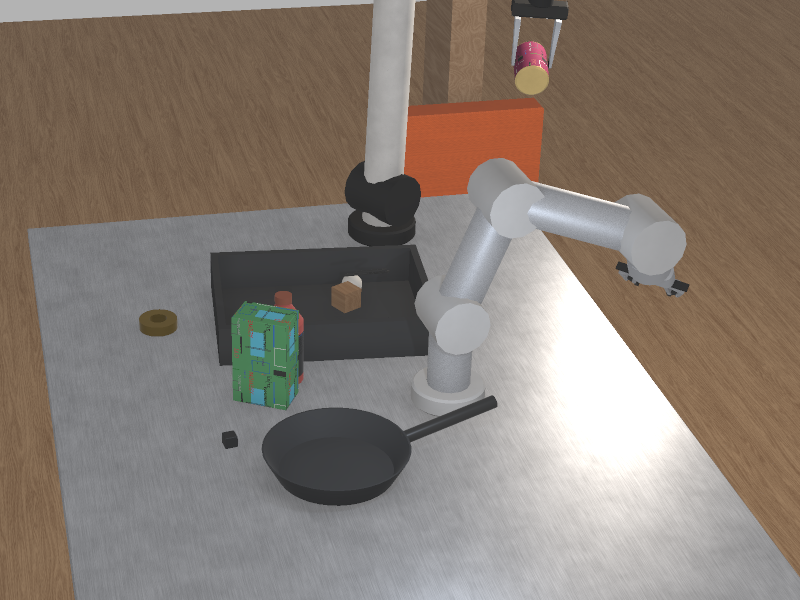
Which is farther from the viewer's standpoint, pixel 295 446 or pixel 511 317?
pixel 511 317

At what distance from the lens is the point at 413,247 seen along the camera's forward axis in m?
3.186

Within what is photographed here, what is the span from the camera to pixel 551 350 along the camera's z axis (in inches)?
118.13

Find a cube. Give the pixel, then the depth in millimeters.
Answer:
[346, 297], 3079 millimeters

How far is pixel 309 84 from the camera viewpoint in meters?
6.529

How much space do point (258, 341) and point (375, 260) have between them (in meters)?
0.504

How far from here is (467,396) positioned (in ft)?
9.134

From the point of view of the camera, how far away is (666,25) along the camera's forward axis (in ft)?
23.987

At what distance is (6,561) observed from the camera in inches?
149.09

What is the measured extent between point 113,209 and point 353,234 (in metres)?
2.272

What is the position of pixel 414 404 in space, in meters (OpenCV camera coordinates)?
(0.025, 0.180, 2.814)

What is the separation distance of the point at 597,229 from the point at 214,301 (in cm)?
77.6

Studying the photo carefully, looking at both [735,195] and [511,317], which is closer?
[511,317]

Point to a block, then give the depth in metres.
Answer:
(229, 439), 2.675 metres

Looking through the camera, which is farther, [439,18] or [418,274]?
[439,18]

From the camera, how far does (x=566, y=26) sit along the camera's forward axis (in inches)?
285.62

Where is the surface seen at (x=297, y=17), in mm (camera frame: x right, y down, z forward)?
(-455, -1253, 7244)

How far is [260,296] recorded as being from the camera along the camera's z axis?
3141 millimetres

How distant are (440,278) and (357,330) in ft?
0.750
